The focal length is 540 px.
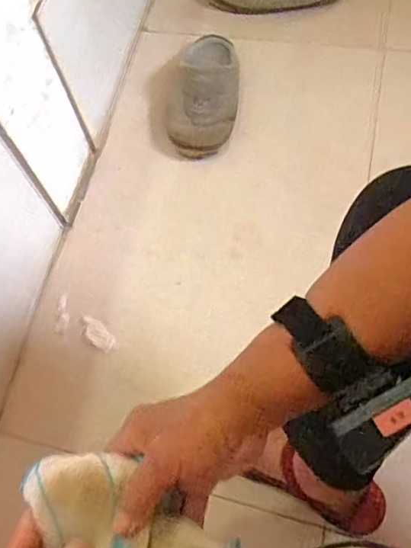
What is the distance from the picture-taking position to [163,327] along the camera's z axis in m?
0.815

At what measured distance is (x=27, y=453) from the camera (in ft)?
2.470

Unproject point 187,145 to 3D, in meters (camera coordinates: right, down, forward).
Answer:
(-0.031, -0.219, 0.897)

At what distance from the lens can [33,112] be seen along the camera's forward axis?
70.6cm

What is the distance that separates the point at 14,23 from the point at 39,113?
12.7 cm

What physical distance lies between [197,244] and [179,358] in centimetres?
17.9

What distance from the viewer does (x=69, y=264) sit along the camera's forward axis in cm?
86.6

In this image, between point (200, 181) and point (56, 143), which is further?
point (200, 181)

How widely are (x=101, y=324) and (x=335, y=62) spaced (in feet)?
2.091

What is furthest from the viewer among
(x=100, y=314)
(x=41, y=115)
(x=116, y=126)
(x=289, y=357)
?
(x=116, y=126)

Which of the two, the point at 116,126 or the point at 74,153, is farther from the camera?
the point at 116,126

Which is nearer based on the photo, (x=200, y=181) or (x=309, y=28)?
(x=200, y=181)

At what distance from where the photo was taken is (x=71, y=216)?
877 millimetres

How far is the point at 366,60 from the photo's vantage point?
3.225ft

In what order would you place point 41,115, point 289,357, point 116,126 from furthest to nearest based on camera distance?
point 116,126 > point 41,115 > point 289,357

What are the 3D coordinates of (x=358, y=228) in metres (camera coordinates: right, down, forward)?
(0.122, -0.037, 0.438)

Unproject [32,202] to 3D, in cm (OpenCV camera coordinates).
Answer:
(-25.2, -10.4, 76.0)

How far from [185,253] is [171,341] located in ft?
0.453

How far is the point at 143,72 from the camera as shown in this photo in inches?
39.29

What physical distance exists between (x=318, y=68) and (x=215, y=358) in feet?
1.841

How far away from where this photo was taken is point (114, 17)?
1.100m

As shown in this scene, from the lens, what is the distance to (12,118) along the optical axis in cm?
66.9

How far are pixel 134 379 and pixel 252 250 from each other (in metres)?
0.270
